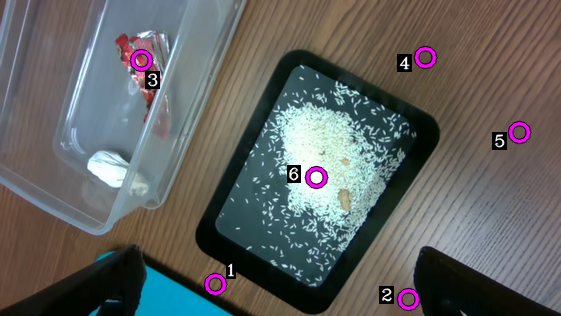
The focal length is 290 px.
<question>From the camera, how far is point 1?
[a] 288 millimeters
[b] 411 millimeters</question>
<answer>b</answer>
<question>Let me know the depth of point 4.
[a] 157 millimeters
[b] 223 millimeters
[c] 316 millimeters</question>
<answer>c</answer>
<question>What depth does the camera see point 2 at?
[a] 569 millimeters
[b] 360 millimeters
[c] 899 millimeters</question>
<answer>b</answer>
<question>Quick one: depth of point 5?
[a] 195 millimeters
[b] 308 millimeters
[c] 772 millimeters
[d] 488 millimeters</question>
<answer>b</answer>
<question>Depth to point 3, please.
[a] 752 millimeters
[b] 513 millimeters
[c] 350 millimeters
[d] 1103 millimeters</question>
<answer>c</answer>
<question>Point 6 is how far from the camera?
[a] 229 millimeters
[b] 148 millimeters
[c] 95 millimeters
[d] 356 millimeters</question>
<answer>d</answer>
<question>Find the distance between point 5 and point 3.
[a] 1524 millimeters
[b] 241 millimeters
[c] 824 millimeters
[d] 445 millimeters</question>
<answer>d</answer>
